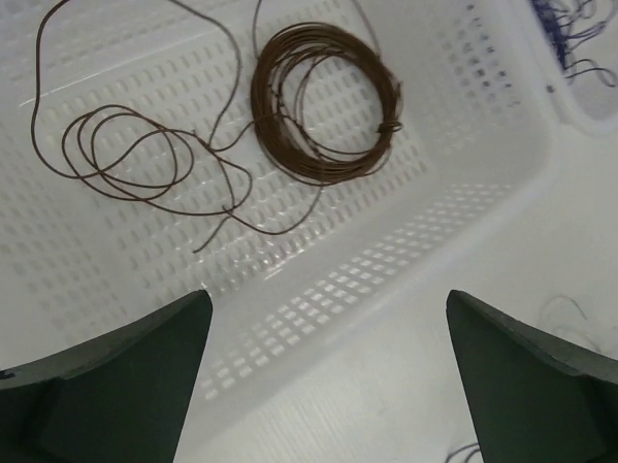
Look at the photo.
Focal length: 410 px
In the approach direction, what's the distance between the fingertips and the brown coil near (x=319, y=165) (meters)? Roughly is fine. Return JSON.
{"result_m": 0.17}
